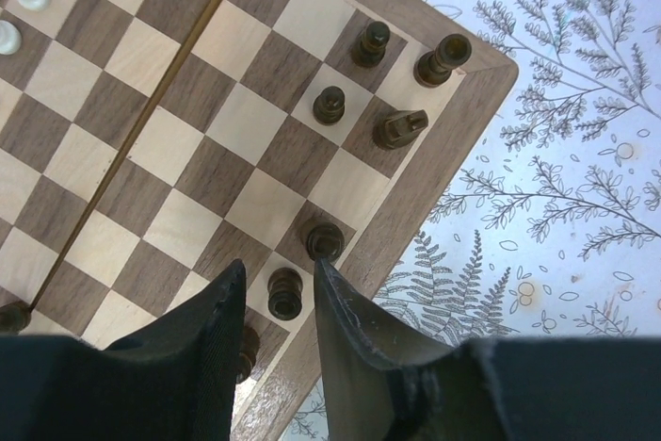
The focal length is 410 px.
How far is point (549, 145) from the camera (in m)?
0.225
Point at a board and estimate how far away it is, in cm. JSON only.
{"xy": [110, 233], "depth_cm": 20.6}
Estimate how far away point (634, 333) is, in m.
0.228
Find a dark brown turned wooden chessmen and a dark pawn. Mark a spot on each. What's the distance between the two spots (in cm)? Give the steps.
Dark brown turned wooden chessmen: at (438, 61), depth ≈ 17.6 cm
Dark pawn: at (330, 102), depth ≈ 17.7 cm
Offset across the image ≈ 5.0 cm
Depth offset = 17.7 - 17.6 = 0.1 cm
Straight-line distance = sqrt(offset across the image^2 + depth offset^2) = sqrt(5.0^2 + 0.1^2) = 5.0 cm
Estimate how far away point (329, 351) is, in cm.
10.3
